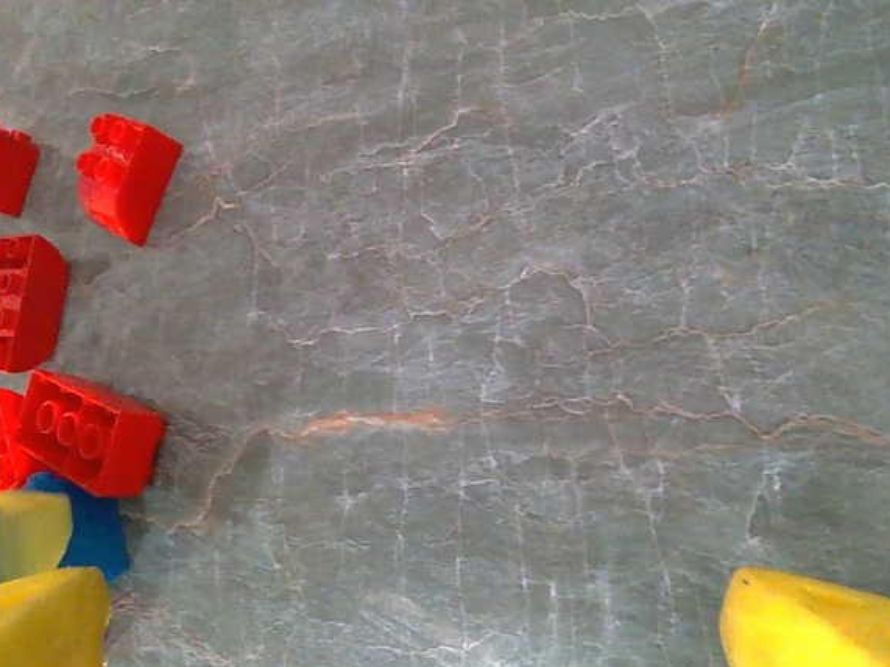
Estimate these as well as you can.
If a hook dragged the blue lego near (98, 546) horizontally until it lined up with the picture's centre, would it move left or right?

Right

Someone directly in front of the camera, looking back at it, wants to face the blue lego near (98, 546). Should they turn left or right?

Right

